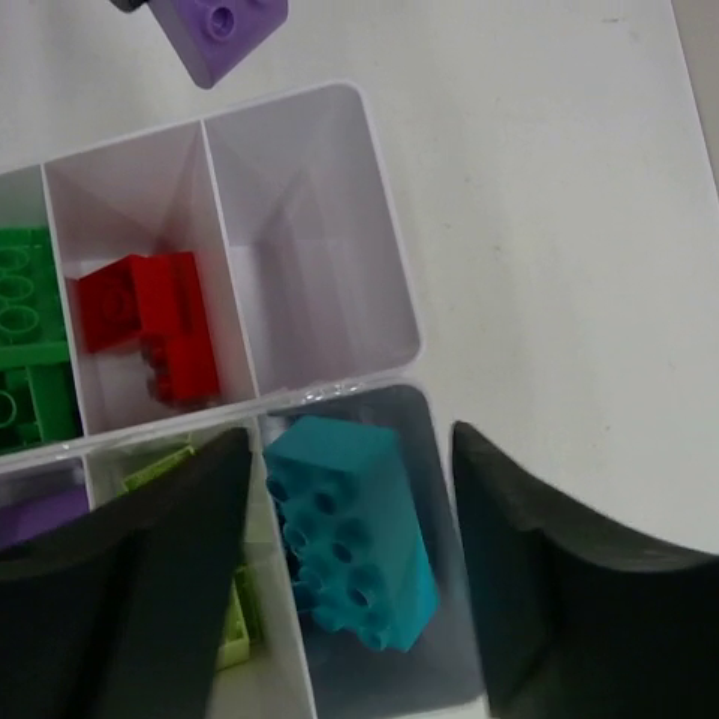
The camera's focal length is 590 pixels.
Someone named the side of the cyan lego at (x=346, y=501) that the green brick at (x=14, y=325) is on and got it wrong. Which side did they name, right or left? right
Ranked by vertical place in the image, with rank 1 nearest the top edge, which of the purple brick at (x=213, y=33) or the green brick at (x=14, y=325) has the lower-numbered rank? the purple brick
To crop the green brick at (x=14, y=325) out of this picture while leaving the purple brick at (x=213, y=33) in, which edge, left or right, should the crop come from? left
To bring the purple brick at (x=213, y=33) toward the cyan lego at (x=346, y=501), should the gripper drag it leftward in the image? no
